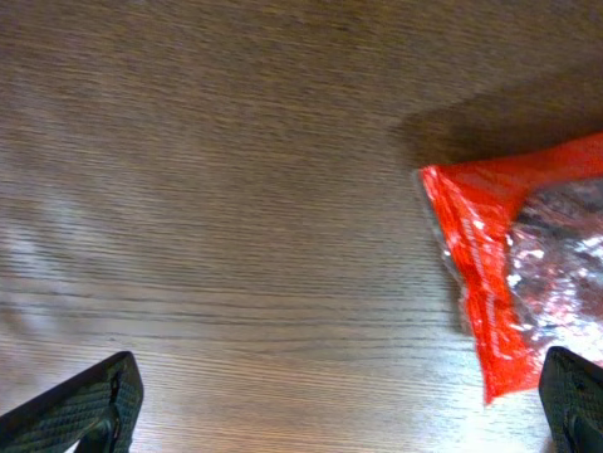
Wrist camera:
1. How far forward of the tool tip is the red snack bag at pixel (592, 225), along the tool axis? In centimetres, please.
Close to 5.2 centimetres.
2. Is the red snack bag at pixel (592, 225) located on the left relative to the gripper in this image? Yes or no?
No
